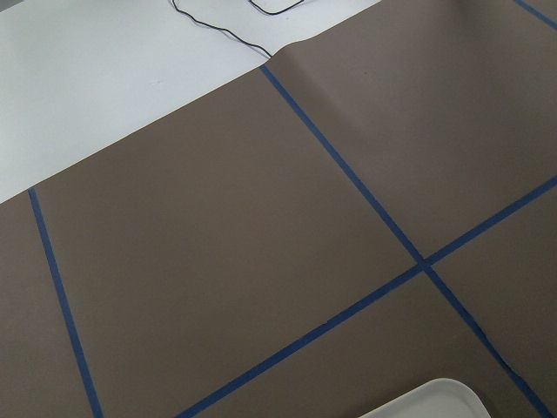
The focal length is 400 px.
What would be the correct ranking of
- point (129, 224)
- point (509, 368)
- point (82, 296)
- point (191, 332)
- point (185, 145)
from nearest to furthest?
point (509, 368) < point (191, 332) < point (82, 296) < point (129, 224) < point (185, 145)

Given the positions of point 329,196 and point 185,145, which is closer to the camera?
point 329,196

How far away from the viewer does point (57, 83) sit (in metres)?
0.85

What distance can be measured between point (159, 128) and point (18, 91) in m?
0.46

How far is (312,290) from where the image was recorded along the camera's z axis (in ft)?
1.57

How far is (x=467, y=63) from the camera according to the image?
1.953ft

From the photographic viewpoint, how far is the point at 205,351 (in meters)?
0.46

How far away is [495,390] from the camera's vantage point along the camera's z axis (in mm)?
406

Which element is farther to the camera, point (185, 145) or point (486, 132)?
point (185, 145)

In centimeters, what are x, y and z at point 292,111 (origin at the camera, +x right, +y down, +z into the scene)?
(2.1, -14.7, 60.0)

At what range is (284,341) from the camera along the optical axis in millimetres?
456

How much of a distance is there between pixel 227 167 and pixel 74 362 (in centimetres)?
30.9

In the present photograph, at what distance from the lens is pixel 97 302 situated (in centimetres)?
50.9

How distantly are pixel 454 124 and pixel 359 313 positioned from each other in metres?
0.29

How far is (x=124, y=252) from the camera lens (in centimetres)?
53.5

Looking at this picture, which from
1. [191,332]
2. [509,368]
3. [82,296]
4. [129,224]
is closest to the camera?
[509,368]

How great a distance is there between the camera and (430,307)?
45.0 cm

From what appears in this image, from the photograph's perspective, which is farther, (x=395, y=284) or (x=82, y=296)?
(x=82, y=296)

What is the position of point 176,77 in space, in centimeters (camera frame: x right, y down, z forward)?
(-20.6, -26.8, 81.3)

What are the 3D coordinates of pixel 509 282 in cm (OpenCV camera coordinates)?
(25.7, 7.9, 45.0)

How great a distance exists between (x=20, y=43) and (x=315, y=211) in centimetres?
86.3

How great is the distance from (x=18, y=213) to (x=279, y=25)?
1.974ft

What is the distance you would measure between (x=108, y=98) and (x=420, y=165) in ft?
2.04
